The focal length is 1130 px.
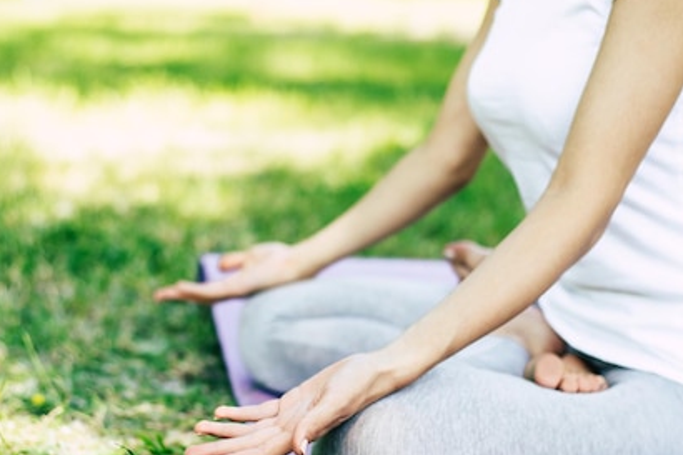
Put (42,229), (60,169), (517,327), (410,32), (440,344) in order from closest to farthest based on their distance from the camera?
1. (440,344)
2. (517,327)
3. (42,229)
4. (60,169)
5. (410,32)

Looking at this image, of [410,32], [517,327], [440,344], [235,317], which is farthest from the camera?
[410,32]

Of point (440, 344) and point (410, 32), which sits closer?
point (440, 344)

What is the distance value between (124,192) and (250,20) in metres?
9.33

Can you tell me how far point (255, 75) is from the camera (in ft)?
25.8

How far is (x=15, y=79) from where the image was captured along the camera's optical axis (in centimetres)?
690

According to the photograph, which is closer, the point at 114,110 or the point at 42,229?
the point at 42,229

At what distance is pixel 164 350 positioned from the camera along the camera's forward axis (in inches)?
111

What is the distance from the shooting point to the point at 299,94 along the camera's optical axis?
7.13m

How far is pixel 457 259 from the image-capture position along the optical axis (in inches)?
98.1

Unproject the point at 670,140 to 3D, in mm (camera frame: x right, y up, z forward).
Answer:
(531, 140, 1837)

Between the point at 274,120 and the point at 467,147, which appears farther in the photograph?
the point at 274,120

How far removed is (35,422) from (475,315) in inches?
42.2

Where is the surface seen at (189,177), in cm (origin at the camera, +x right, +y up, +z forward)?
(-63, 21, 468)

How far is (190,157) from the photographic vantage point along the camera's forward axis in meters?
5.13

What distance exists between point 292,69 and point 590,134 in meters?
6.88

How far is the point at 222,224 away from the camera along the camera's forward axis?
13.1 feet

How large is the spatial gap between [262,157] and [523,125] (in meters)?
3.29

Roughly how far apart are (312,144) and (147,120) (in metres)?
0.98

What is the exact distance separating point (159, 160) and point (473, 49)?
2.84 m

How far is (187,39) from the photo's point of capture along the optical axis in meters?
10.2

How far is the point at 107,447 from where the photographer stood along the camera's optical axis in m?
2.18

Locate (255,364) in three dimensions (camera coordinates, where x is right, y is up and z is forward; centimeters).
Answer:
(-18, -29, 236)
